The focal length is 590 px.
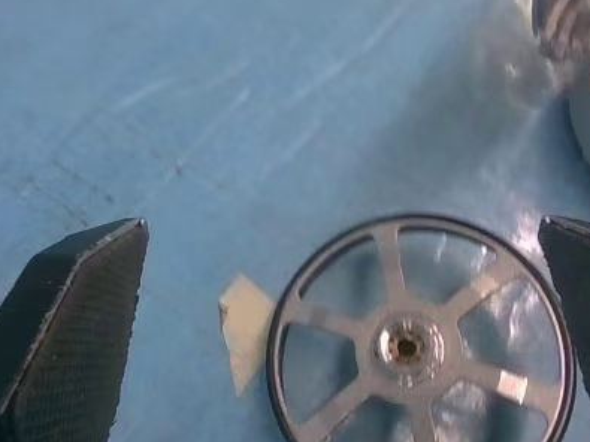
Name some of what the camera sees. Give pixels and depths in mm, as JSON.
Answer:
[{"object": "rotor", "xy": [421, 363], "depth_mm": 174}]

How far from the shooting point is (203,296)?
19.4 centimetres

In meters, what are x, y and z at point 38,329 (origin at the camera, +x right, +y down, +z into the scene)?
(-0.029, 0.012, 0.066)

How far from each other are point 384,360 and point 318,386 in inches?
0.87

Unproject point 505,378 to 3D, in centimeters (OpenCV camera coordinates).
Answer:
(6.2, 4.6, 17.6)

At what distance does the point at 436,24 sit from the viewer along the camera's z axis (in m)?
0.237

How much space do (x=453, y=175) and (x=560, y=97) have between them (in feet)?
0.184

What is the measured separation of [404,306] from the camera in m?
0.181

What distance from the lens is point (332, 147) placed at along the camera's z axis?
21.5cm

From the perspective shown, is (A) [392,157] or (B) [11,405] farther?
(A) [392,157]

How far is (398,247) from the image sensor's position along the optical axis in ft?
0.636

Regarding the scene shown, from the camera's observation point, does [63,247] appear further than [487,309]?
No

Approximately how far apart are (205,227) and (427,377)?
0.087m

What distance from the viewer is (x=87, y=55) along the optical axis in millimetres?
236

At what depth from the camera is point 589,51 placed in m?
0.196

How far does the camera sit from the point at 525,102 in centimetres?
22.0

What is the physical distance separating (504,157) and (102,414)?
0.170 metres

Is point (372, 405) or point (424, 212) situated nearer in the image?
point (372, 405)
